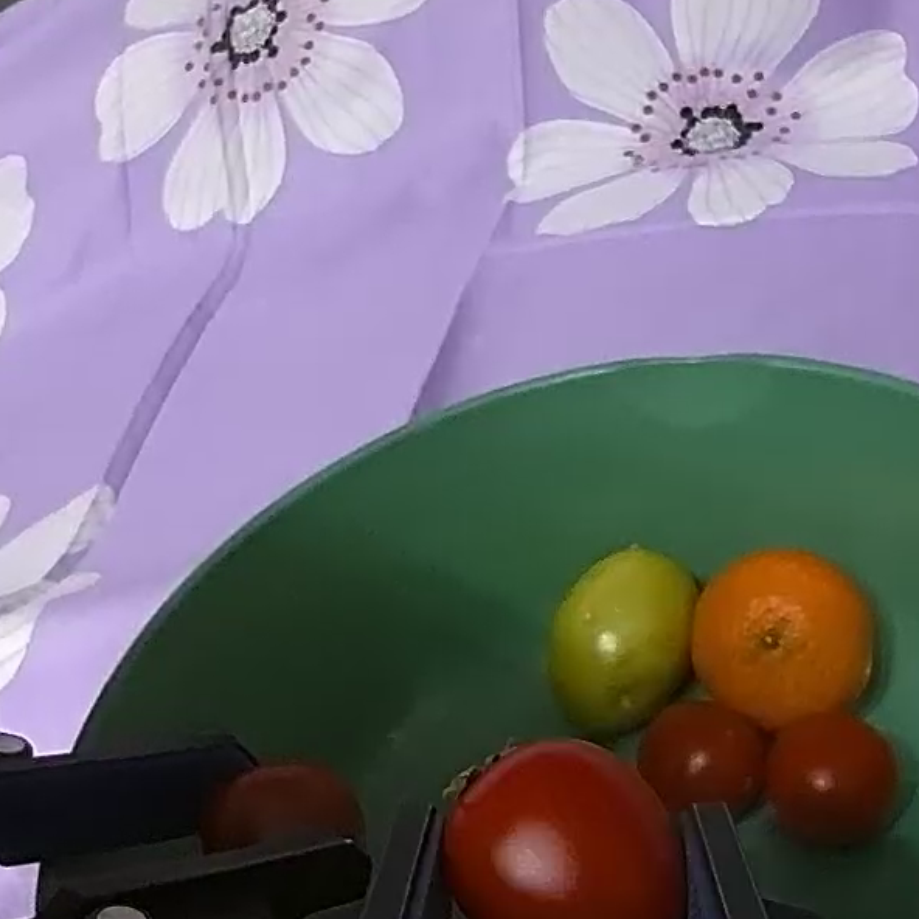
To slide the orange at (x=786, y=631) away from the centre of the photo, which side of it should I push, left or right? left
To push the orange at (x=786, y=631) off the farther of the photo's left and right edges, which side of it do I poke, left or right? right
